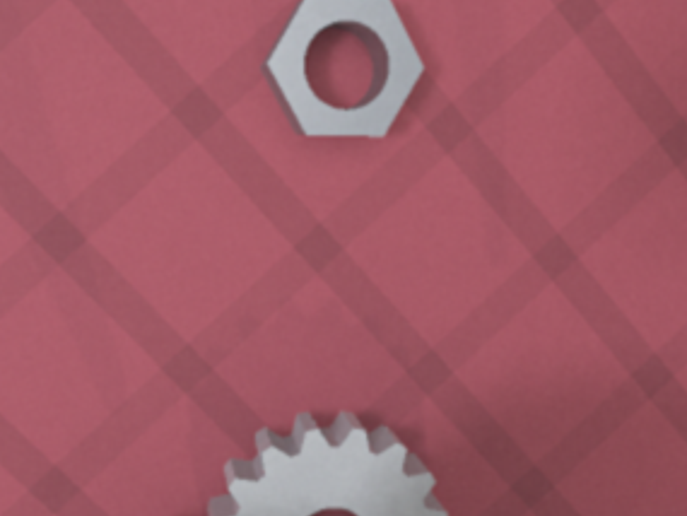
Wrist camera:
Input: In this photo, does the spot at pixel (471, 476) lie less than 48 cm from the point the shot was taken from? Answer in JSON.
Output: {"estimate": true}
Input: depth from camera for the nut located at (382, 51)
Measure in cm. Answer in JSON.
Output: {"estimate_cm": 17.7}
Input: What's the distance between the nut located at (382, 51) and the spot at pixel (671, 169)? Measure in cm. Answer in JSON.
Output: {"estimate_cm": 7.2}
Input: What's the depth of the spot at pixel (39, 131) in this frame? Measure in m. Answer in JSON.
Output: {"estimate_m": 0.175}
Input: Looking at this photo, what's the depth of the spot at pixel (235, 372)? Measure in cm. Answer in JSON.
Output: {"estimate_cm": 18.9}
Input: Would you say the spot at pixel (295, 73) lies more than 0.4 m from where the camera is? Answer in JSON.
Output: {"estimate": false}
